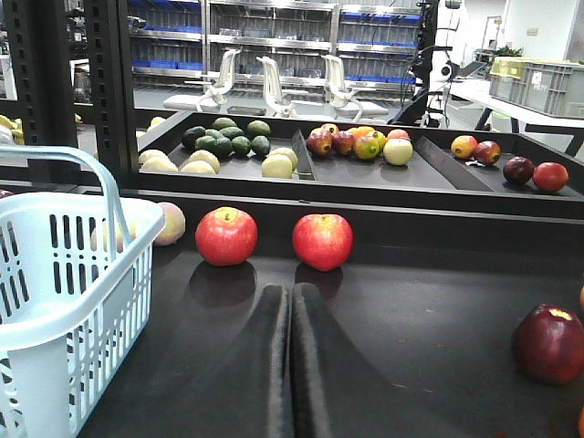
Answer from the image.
Q1. Now determine: the red apple located at (225, 234) or the basket located at (74, 315), which is farther from the camera? Answer in JSON.
A1. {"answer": "red apple"}

Q2. Determine whether the red apple located at (225, 234) is narrower than 4 cm. Answer in JSON.
A2. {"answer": false}

